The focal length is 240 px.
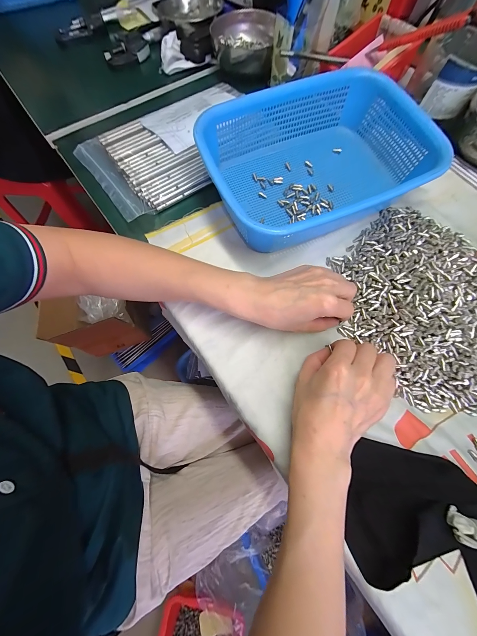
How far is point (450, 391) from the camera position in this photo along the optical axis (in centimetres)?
25.3

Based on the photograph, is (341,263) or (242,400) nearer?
(242,400)

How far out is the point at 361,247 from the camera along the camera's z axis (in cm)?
32.3

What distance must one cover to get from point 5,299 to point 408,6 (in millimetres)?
824

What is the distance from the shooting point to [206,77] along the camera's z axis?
1.557 feet

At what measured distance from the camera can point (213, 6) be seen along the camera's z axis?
49.6 centimetres

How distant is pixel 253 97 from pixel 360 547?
50.0 centimetres

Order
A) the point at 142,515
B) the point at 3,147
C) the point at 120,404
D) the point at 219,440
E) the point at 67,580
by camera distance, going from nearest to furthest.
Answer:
the point at 67,580 < the point at 142,515 < the point at 120,404 < the point at 219,440 < the point at 3,147

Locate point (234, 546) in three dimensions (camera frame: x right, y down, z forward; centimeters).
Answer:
(-1.1, 66.3, 69.8)

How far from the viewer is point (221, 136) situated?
33.1 centimetres

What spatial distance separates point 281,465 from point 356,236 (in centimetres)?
30.0

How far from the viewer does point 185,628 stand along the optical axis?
0.710m

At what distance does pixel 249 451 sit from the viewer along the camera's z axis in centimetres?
44.4

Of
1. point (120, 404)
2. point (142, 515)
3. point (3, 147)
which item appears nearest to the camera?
point (142, 515)

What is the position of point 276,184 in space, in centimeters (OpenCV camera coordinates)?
(5.6, -19.7, 35.3)

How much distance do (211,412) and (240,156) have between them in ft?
1.441

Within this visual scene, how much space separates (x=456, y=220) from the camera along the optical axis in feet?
1.110

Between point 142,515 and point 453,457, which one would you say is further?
point 142,515

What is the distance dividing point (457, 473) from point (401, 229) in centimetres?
28.1

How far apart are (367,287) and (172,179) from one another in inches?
12.31

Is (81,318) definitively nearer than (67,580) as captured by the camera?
No

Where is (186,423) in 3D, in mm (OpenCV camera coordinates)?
(-94, 191, 433)

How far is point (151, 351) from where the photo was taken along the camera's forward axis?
95.0 centimetres
